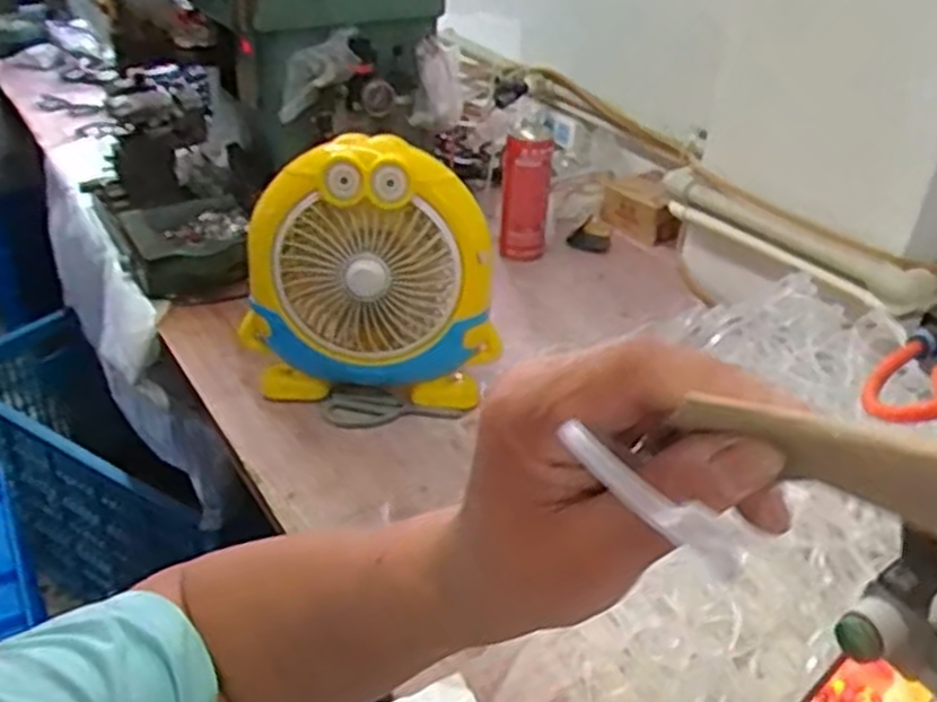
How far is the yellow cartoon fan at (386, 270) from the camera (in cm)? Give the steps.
Endpoints: (376, 134), (376, 387)
Actual span ≈ 25.5 cm
Span in pixels = 387 - 134 = 253 px
Focal length ≈ 880 px
Depth = focal length × actual span / span in pixels = 880 × 25.5 / 253 = 88.7 cm
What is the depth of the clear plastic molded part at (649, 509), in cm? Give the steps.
Endpoints: (563, 423), (741, 564)
Actual span ≈ 4.6 cm
Span in pixels = √((741 - 563)² + (564 - 423)²) = 227 px
Depth = focal length × actual span / span in pixels = 880 × 4.6 / 227 = 17.8 cm
